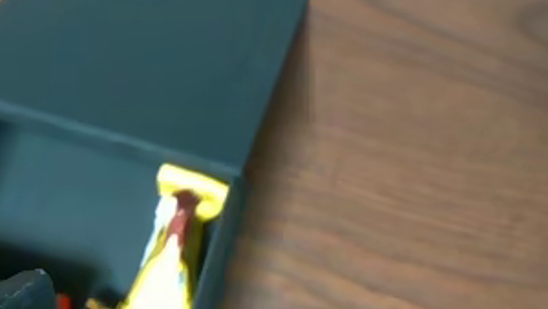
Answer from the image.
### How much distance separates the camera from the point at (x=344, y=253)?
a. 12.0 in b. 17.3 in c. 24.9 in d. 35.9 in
b. 17.3 in

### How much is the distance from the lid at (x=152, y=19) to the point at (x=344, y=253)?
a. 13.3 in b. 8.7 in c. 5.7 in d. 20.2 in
b. 8.7 in

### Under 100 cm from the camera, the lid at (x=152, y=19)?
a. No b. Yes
b. Yes

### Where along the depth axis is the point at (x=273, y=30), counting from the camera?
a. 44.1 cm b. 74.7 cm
a. 44.1 cm

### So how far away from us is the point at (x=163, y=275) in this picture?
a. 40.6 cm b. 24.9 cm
a. 40.6 cm

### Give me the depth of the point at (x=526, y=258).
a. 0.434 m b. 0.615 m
a. 0.434 m

